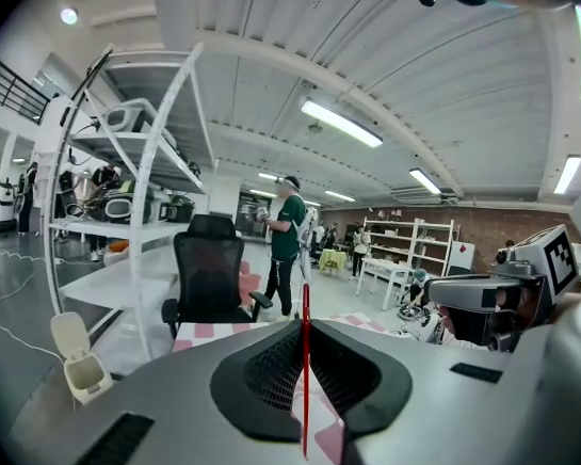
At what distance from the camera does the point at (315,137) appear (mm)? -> 2873 millimetres
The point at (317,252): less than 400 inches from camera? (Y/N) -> Y
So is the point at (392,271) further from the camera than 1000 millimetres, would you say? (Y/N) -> Y
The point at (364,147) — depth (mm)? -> 2787 millimetres
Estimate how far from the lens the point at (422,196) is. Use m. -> 3.546 metres
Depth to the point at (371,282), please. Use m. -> 3.982 metres
